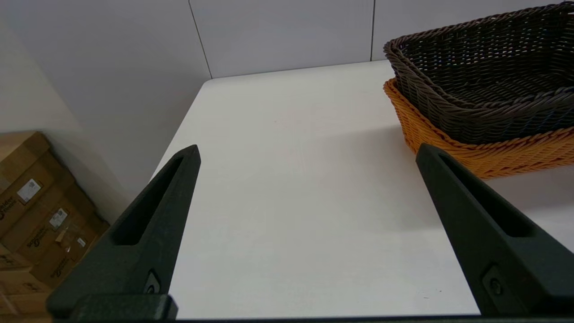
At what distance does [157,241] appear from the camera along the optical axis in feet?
0.26

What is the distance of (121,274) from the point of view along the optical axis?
0.07 metres

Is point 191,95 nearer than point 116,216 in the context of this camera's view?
Yes

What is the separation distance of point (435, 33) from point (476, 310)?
0.39 metres

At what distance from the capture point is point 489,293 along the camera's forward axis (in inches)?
3.07

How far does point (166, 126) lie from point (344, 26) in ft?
1.68

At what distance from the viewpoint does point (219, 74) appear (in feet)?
2.28

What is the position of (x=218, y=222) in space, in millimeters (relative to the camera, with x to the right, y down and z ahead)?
(-94, 73, 373)

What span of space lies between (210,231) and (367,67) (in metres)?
0.52

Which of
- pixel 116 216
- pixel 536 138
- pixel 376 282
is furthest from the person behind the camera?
pixel 116 216

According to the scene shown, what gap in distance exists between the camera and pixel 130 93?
0.71 meters

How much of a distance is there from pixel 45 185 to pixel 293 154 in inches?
31.53

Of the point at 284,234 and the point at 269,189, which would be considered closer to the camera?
the point at 284,234

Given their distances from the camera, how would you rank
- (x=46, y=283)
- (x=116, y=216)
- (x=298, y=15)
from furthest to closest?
(x=116, y=216), (x=46, y=283), (x=298, y=15)

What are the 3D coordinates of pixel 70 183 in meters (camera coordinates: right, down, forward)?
(-0.699, 0.058, 0.904)

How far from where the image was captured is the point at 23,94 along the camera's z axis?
713mm

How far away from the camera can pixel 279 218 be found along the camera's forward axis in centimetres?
37.0

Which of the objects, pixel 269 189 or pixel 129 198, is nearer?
pixel 269 189

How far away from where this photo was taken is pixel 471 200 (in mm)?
87

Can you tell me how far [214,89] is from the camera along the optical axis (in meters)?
0.65

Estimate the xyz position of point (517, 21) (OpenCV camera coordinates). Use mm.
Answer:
(361, -230, 458)

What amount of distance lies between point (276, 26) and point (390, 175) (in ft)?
1.38

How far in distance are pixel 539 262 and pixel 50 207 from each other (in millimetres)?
1089
